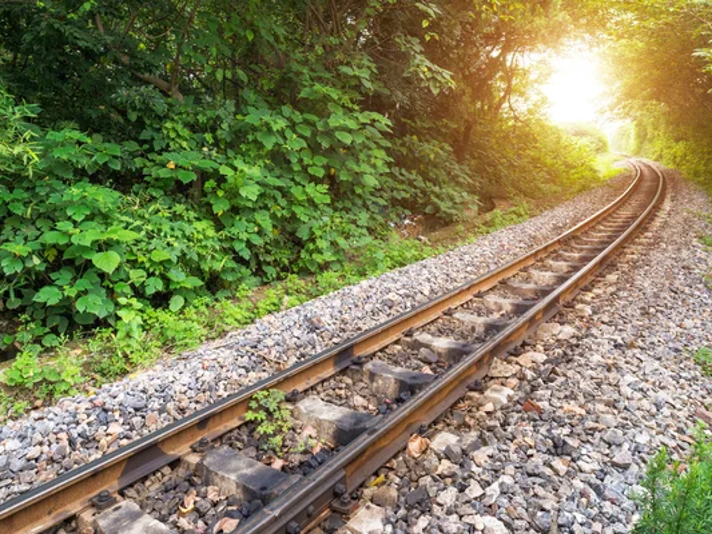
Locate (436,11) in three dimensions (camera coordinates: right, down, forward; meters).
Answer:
(1.45, -4.60, 7.95)

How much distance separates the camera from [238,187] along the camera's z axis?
6.04 m

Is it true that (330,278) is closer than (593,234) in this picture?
Yes

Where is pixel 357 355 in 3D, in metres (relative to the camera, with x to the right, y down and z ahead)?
(0.02, 0.80, 3.99)

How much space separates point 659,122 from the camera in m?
30.4

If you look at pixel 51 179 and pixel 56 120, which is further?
pixel 56 120

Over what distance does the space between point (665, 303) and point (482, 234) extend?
16.2 feet

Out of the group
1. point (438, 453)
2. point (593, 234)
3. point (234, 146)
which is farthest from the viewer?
point (593, 234)

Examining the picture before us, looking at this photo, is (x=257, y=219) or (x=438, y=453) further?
(x=257, y=219)

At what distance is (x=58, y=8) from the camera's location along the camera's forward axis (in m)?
5.23

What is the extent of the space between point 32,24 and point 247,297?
3972 mm

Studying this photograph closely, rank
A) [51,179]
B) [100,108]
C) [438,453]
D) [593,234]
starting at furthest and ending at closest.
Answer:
[593,234] > [100,108] > [51,179] > [438,453]

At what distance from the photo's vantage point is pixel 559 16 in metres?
11.6

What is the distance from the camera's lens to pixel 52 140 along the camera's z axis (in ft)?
16.6

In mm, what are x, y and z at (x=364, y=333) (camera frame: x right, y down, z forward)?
(79, 624, 4191)

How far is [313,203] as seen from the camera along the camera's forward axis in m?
7.42

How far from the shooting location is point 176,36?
6382 mm

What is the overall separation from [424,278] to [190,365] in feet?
11.4

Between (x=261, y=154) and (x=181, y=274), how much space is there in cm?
247

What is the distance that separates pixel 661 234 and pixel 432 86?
5.76 meters

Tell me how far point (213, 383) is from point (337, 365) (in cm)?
104

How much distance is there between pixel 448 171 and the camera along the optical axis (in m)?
11.5

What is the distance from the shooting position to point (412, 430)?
2946 millimetres
